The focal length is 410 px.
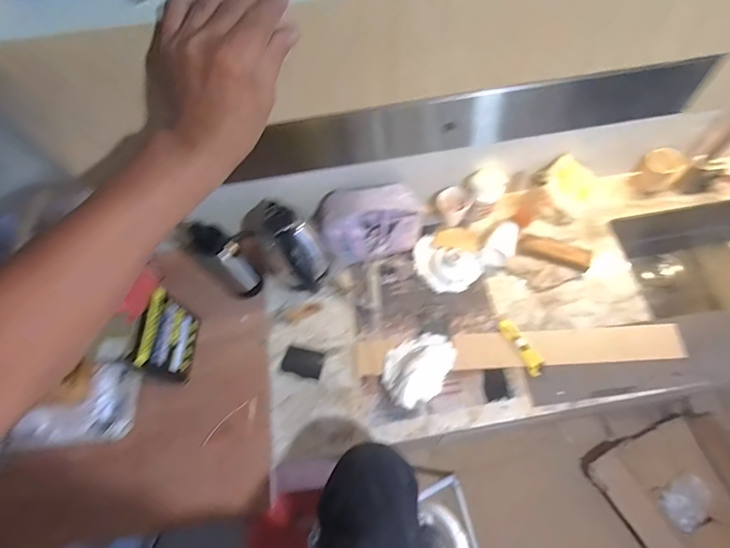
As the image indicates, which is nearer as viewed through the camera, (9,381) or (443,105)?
(9,381)

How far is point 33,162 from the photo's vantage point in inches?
32.27

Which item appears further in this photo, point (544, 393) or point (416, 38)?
point (544, 393)

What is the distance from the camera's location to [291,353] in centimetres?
99.0

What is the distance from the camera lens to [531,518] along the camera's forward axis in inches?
60.89

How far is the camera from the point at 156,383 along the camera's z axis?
0.981 m

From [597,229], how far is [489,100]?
2.590 ft

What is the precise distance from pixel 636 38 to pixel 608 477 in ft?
5.209

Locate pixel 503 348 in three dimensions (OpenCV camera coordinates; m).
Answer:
(0.322, 0.171, 0.933)

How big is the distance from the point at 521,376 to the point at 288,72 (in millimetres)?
791

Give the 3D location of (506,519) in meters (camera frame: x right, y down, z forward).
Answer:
(0.555, 0.958, 1.577)

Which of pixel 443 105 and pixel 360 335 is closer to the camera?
pixel 443 105

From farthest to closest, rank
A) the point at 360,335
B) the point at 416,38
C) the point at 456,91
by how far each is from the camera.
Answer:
the point at 360,335, the point at 456,91, the point at 416,38

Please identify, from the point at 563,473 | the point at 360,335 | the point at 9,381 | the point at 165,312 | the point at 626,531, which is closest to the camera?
the point at 9,381

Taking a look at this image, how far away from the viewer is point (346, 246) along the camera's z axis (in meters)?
1.003

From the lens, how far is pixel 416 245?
3.456ft

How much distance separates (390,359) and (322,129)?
62.7cm

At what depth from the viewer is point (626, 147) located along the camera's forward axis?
1.019 meters

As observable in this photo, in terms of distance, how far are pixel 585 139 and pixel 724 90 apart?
1.903 feet

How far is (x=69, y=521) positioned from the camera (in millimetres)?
962

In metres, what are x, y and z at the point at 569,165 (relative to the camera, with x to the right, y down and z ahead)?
(0.507, -0.268, 0.985)

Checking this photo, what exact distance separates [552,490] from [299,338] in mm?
1246

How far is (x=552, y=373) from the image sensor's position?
896 millimetres
